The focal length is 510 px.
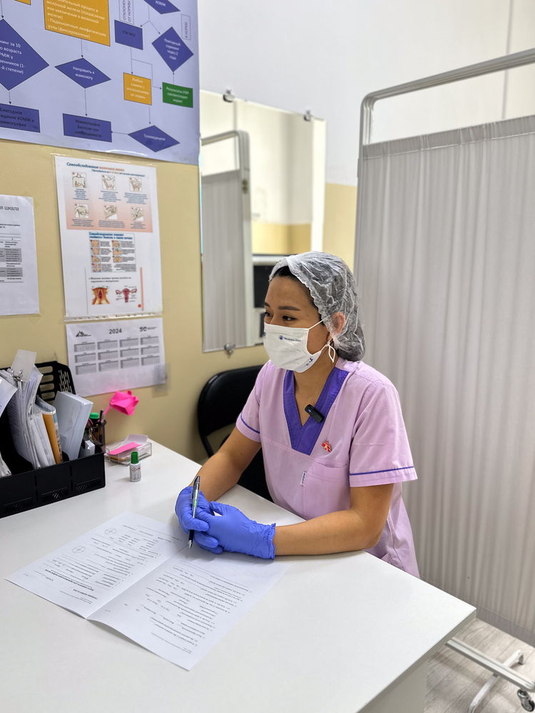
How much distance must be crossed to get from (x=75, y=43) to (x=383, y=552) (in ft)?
5.56

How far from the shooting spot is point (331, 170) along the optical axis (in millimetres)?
2369

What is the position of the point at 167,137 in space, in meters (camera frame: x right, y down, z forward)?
(-0.35, -0.76, 1.75)

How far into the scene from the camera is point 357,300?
4.46ft

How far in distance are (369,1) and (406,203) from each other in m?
1.28

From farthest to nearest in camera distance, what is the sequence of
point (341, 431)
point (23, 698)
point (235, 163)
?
point (235, 163), point (341, 431), point (23, 698)

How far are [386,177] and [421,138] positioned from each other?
0.17 metres

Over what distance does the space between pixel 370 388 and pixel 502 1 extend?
2.91 metres

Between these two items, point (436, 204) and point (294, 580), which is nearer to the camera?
point (294, 580)

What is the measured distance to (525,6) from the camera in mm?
3055

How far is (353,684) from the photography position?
765 millimetres

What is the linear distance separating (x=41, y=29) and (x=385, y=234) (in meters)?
1.23

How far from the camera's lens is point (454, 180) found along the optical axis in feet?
5.16

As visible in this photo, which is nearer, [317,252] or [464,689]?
[317,252]

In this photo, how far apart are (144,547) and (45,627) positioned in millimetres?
266

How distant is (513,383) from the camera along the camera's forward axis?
1.50m

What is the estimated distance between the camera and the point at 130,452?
1.64 meters

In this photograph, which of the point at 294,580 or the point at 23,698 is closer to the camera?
the point at 23,698

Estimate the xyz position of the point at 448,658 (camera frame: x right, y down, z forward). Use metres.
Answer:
(0.65, 1.08, 1.81)

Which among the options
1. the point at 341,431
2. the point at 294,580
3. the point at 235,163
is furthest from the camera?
the point at 235,163

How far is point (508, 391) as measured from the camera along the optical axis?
1515 millimetres

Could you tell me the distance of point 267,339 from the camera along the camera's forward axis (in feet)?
4.37

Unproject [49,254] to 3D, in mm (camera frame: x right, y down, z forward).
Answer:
(-676, -315, 1571)
